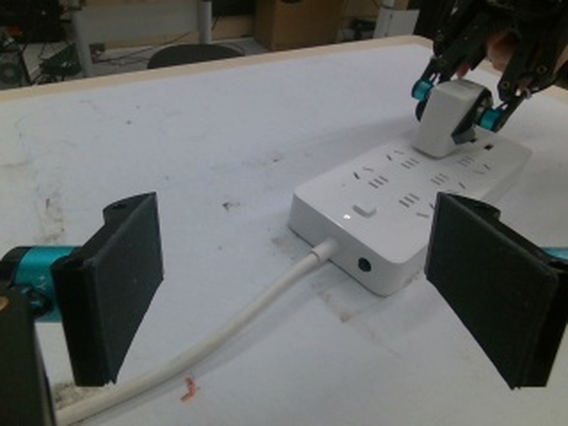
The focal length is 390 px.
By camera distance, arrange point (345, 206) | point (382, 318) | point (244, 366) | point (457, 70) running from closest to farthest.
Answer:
point (244, 366)
point (382, 318)
point (345, 206)
point (457, 70)

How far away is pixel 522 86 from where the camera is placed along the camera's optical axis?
28.9 cm

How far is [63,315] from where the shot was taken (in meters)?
0.07

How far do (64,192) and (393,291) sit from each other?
241 mm

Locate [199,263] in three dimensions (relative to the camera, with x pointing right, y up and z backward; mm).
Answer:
(-53, -32, -241)

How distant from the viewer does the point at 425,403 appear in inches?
7.48

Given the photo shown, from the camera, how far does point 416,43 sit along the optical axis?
2.195 ft

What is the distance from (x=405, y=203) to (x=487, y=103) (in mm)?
106

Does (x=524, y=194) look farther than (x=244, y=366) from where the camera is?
Yes

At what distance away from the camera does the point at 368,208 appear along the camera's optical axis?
0.25 metres

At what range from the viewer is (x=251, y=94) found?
0.44 metres

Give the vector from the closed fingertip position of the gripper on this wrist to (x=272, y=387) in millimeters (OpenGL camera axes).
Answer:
(-9, -77, -73)

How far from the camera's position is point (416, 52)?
627mm

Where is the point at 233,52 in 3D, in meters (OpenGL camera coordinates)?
(-0.158, 0.497, -1.183)

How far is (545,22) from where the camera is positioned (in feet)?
0.91

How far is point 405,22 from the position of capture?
87.71 inches

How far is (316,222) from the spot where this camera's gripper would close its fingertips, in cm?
13.8

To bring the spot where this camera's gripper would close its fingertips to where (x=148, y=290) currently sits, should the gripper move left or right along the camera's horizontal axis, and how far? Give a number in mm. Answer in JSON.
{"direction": "left", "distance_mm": 36}

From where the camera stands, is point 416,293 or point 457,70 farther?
point 457,70

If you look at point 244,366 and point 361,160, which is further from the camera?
point 361,160

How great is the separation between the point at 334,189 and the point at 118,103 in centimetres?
26.3

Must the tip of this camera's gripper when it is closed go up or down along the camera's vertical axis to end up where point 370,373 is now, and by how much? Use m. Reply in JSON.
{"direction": "down", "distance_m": 0.074}

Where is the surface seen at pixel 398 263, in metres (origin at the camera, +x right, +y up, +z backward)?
(0.063, -0.028, -0.219)

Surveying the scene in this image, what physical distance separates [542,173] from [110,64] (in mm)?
2269

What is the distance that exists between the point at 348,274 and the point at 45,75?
2258 millimetres

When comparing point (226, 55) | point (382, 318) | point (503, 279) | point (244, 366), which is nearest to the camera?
point (503, 279)

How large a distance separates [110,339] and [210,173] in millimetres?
251
